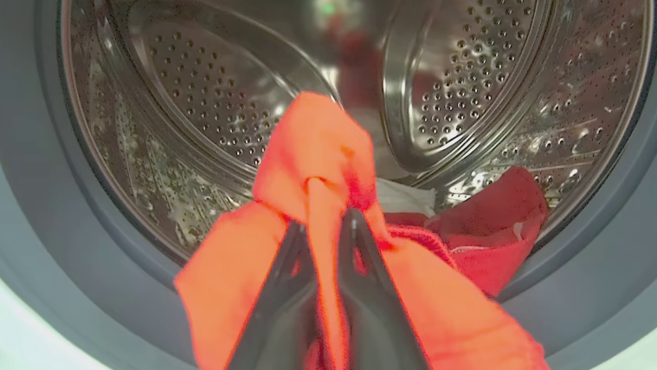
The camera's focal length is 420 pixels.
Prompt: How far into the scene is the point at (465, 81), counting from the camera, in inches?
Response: approx. 20.5 inches

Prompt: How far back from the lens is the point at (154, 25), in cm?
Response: approx. 48.7 centimetres

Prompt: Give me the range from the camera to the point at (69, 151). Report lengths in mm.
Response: approx. 217 millimetres

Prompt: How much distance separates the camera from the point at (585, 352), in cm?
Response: approx. 21.8 centimetres

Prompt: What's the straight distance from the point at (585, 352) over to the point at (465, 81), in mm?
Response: approx. 372 millimetres

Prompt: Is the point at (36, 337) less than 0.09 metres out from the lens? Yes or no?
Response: no

